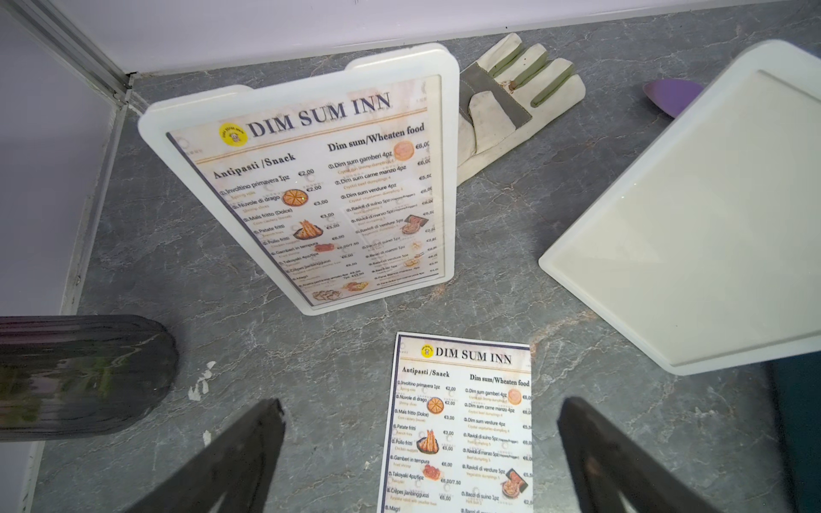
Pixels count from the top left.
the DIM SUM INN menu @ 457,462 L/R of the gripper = right
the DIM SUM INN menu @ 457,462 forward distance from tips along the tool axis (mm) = 98
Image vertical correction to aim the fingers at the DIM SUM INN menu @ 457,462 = down
